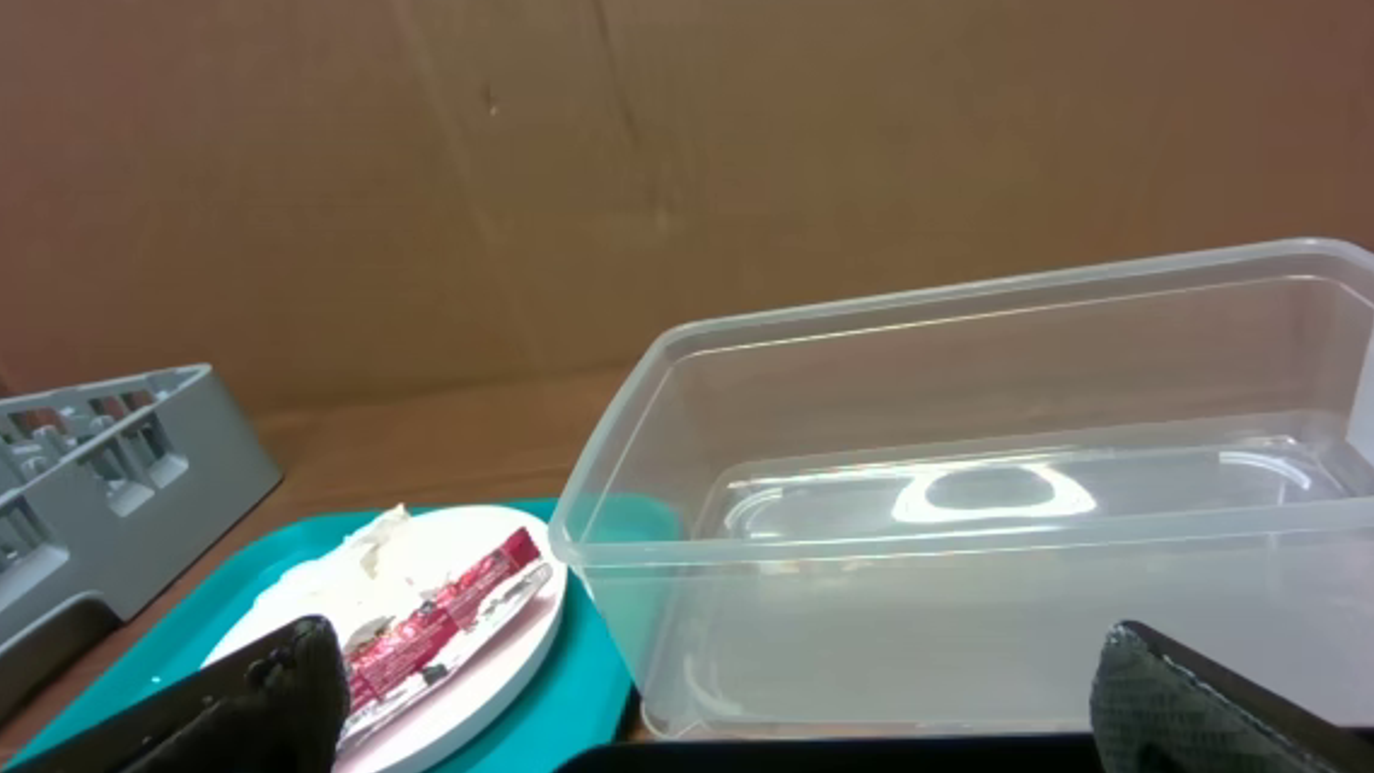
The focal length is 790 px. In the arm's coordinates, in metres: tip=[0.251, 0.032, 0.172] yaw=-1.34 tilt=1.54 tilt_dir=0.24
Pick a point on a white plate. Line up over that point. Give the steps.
White plate: pixel (450, 716)
Spot straight below the gripper: below the picture
Error right in the picture ≈ -0.161 m
Error up in the picture ≈ 0.167 m
Picture right, in the arm's axes = (cos(yaw), sin(yaw)) = (cos(-1.34), sin(-1.34)) = (0.229, -0.973)
Picture up, in the arm's axes = (-sin(yaw), cos(yaw)) = (0.973, 0.229)
Move = error right · picture right + error up · picture up = -0.161 · (0.229, -0.973) + 0.167 · (0.973, 0.229) = (0.126, 0.195) m
Target = tip + move = (0.251, 0.032) + (0.126, 0.195) = (0.377, 0.227) m
Distance to move = √(0.126² + 0.195²) = 0.232 m
Lined up already (within 0.02 m)? 0.232 ≥ 0.02, so no
